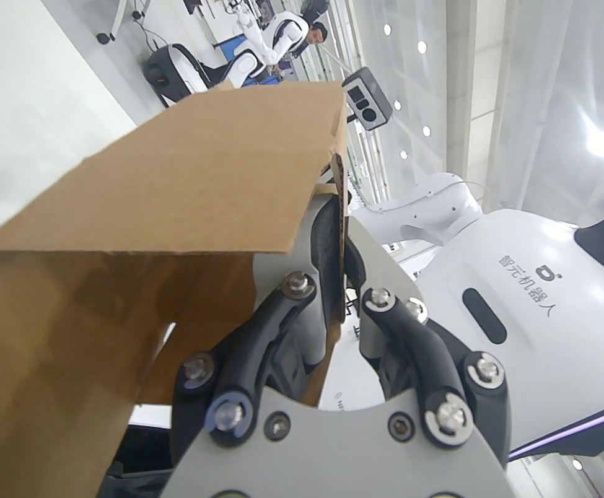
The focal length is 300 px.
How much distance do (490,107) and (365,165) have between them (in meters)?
2.35

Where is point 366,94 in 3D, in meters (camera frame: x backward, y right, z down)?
(-0.313, 0.072, -0.175)

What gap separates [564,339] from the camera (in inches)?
10.00

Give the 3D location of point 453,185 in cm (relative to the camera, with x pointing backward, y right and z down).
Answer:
(-46.5, 25.4, -10.6)

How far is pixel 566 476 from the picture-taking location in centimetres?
460.9

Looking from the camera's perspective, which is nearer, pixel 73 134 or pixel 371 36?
pixel 73 134

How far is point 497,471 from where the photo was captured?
49 mm

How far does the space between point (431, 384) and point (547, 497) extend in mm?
7425

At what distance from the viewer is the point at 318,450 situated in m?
0.06

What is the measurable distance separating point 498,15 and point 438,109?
1784mm

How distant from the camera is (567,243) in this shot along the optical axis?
0.988 ft

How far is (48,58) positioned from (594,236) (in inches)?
29.73

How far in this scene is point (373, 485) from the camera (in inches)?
2.01

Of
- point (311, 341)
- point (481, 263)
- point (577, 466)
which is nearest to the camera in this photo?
point (311, 341)

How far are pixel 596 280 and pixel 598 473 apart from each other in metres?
7.25

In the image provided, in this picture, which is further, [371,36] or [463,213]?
[371,36]

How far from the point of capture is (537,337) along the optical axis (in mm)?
267

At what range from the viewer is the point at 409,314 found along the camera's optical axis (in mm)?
83

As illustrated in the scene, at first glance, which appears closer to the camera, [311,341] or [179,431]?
[179,431]

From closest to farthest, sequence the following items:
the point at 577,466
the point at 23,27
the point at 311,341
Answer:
the point at 311,341 → the point at 23,27 → the point at 577,466

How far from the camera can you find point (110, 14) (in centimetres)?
192.0

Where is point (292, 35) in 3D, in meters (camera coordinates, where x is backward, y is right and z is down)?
(-2.112, -0.091, -1.634)
